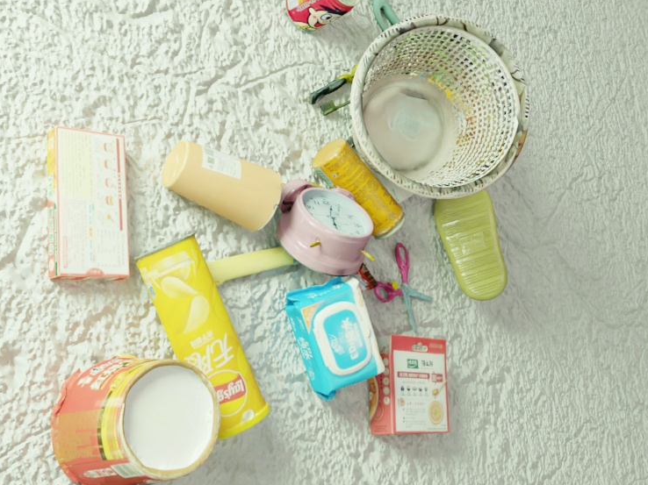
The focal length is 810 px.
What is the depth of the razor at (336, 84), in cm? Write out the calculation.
Edge pixels: (309, 99), (357, 69)
Real size across the line of sight ≈ 8.1 cm
Size in pixels = √((357 − 309)² + (99 − 69)²) = 57 px
Depth = focal length × real size ÷ size in pixels = 810 × 8.1 ÷ 57 = 115.1 cm
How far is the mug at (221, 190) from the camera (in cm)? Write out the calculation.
Edge pixels: (168, 154), (277, 208)
Real size across the line of sight ≈ 14.0 cm
Size in pixels = √((277 − 168)² + (208 − 154)²) = 122 px
Depth = focal length × real size ÷ size in pixels = 810 × 14.0 ÷ 122 = 93.0 cm
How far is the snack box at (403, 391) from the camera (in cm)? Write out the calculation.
Edge pixels: (405, 335), (405, 434)
Real size across the line of sight ≈ 13.4 cm
Size in pixels = 434 − 335 = 99 px
Depth = focal length × real size ÷ size in pixels = 810 × 13.4 ÷ 99 = 109.6 cm
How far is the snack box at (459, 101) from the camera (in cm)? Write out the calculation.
Edge pixels: (445, 25), (445, 187)
Real size across the line of sight ≈ 25.4 cm
Size in pixels = 187 − 25 = 162 px
Depth = focal length × real size ÷ size in pixels = 810 × 25.4 ÷ 162 = 127.0 cm
